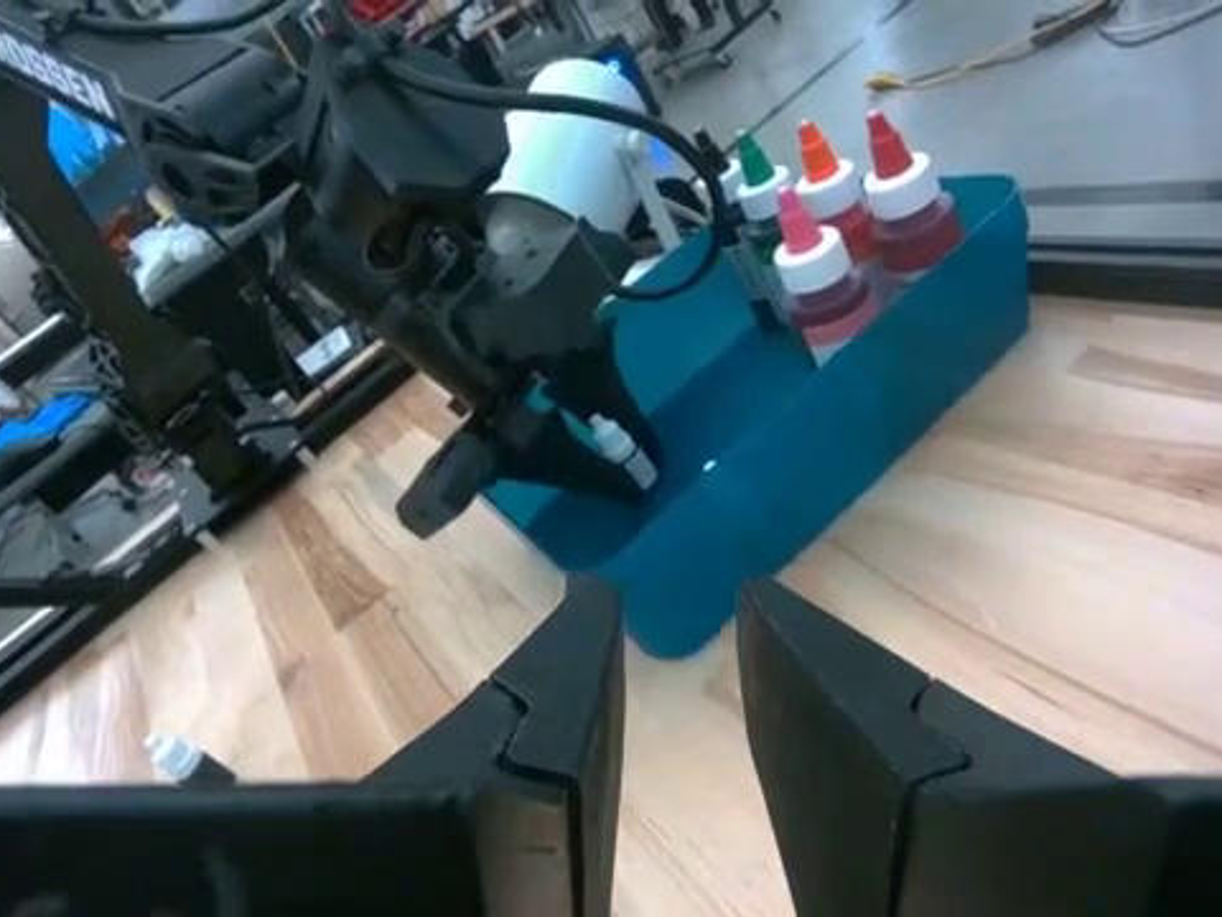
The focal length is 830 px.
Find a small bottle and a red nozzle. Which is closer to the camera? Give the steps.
Small bottle: at (612, 441), depth ≈ 42.0 cm
Red nozzle: at (889, 154), depth ≈ 34.0 cm
Compare the depths: 34.0 < 42.0
Closer to the camera: red nozzle
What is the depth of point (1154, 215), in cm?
180.7
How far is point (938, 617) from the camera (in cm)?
28.8
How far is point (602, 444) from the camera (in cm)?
42.1
